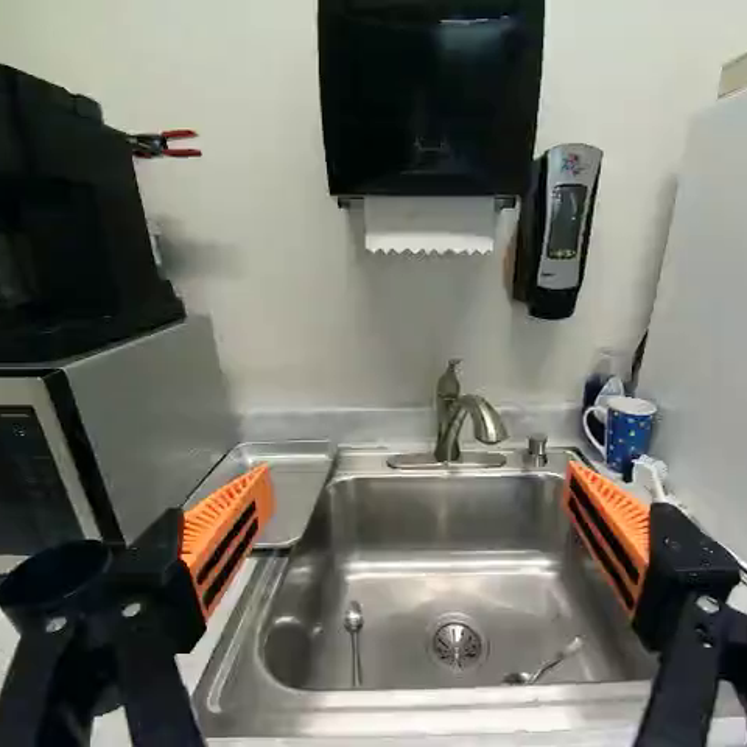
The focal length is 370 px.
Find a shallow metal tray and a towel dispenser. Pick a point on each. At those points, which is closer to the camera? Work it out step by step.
Shallow metal tray: pixel (298, 467), depth ≈ 80.4 cm
Towel dispenser: pixel (431, 100), depth ≈ 48.6 cm
Compare the depths: 48.6 < 80.4
Answer: towel dispenser
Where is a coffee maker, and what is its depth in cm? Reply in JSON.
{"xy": [22, 203], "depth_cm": 47.0}
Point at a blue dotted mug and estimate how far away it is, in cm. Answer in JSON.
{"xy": [631, 430], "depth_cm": 72.9}
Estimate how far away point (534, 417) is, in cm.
87.8
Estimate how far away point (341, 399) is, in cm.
88.1
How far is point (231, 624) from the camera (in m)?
0.472
